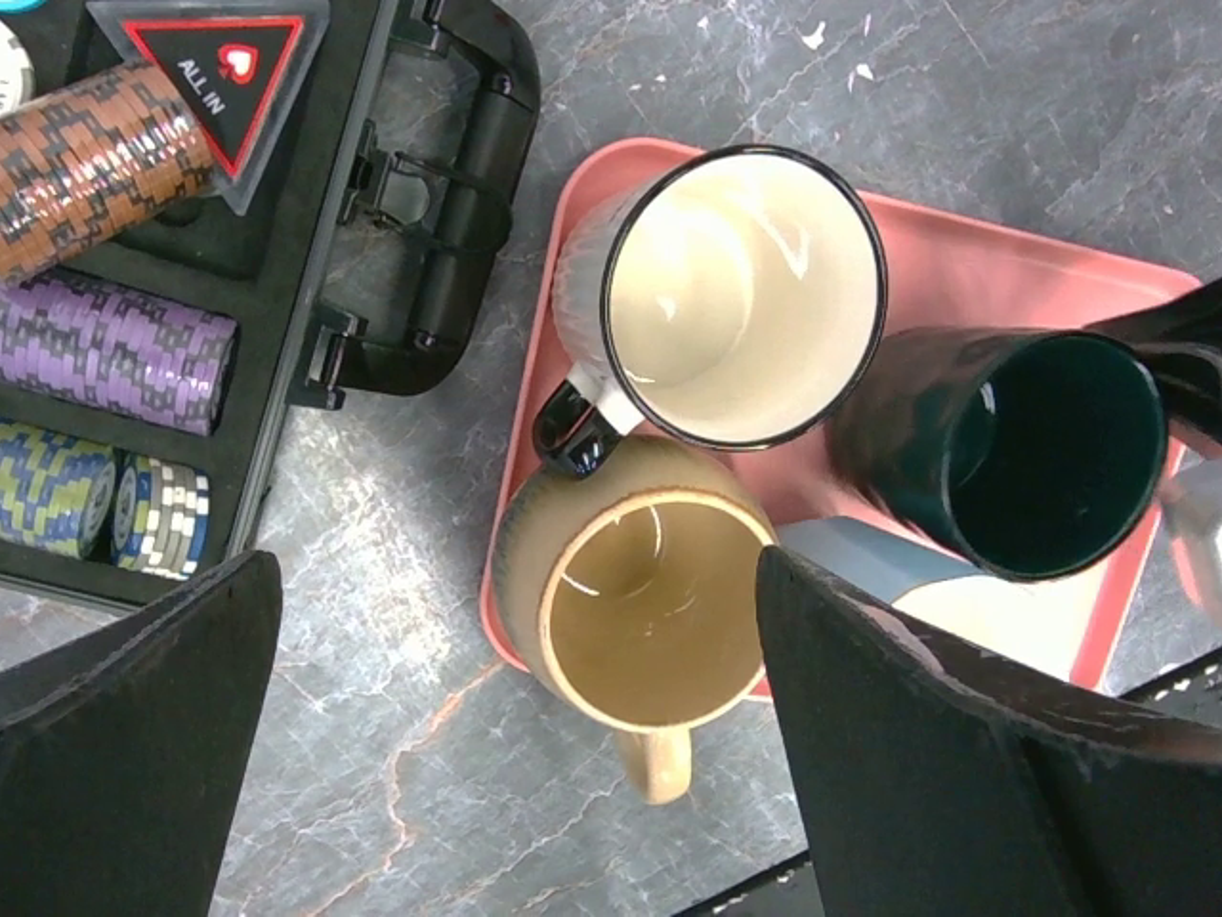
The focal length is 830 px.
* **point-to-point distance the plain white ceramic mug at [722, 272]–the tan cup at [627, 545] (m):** 0.117
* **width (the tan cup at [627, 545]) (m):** 0.089
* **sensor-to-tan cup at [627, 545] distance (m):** 0.346
